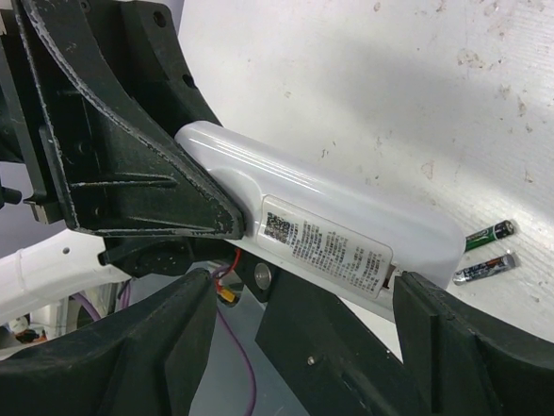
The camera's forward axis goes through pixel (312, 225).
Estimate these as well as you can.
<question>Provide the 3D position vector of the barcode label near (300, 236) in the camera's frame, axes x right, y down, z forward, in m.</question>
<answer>-0.005, 0.004, 0.162</answer>
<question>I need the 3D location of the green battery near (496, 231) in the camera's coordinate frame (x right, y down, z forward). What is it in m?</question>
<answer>0.119, 0.004, 0.264</answer>
